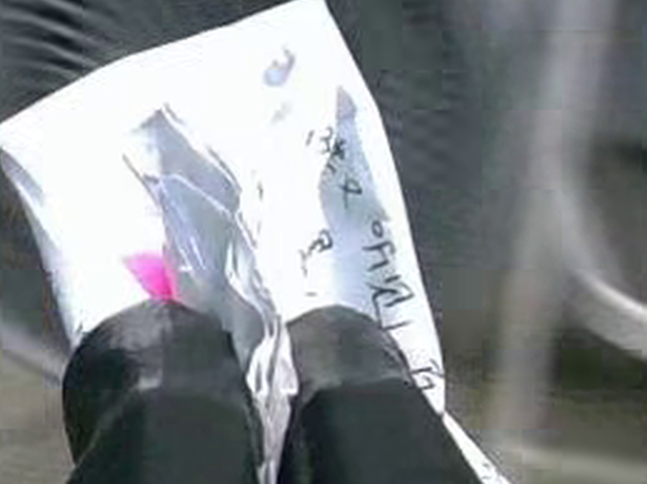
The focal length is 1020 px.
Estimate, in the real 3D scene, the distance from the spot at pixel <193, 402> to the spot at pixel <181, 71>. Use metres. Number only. 0.048
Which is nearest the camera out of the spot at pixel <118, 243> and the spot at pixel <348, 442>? spot at pixel <348, 442>
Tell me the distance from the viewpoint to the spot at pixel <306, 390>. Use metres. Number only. 0.085
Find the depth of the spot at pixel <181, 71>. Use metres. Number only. 0.109
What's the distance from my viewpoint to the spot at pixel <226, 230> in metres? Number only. 0.102
